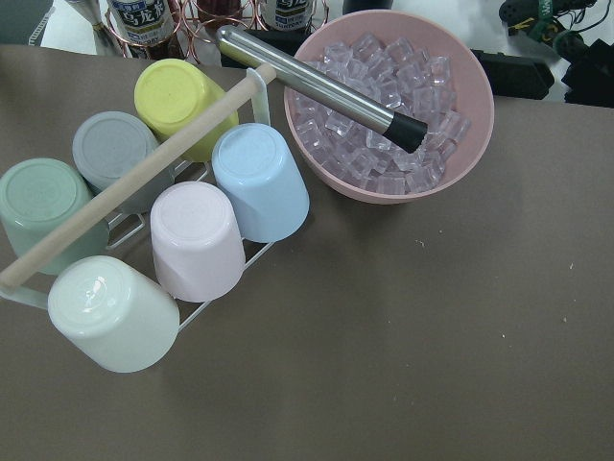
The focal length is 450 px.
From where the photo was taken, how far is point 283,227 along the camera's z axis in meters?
0.37

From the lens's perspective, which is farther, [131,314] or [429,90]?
[429,90]

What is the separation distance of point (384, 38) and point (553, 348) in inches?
14.29

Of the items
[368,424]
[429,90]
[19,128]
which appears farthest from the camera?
[19,128]

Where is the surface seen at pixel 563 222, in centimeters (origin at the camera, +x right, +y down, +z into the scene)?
(28.4, -1.2, 49.5)

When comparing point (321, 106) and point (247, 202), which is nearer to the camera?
point (247, 202)

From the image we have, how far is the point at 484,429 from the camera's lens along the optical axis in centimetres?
43.1

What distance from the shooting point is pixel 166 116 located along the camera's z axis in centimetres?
33.1

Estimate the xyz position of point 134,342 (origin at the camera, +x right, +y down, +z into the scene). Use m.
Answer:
(-0.121, 0.076, 0.312)

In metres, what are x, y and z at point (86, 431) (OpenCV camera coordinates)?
(-0.202, 0.182, 0.408)

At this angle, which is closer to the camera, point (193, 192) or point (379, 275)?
point (193, 192)

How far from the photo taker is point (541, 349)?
456 mm

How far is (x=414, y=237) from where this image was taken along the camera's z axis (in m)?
0.48

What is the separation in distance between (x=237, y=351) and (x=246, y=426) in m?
0.07

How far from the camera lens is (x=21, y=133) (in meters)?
0.48

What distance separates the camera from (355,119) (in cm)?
41.3

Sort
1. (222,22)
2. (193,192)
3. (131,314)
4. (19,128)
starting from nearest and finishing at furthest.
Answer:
(131,314) < (193,192) < (19,128) < (222,22)

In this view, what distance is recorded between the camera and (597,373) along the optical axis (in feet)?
1.49

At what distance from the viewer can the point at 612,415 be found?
0.44m

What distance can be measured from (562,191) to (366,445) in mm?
350

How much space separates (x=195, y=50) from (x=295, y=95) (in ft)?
0.80

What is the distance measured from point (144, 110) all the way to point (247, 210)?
0.11m

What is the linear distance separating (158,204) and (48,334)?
224mm
